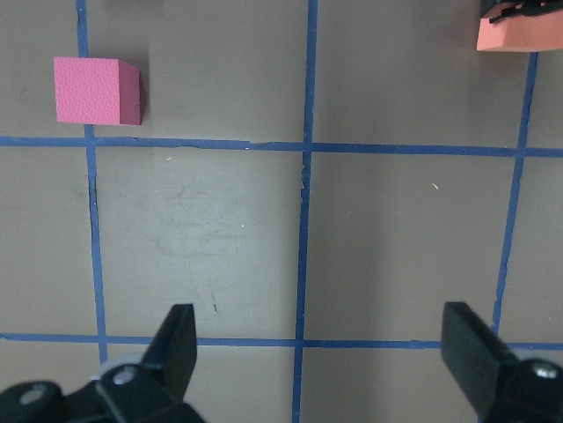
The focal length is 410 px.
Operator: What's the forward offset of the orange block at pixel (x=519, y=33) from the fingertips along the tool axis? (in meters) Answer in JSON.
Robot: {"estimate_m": 0.260}
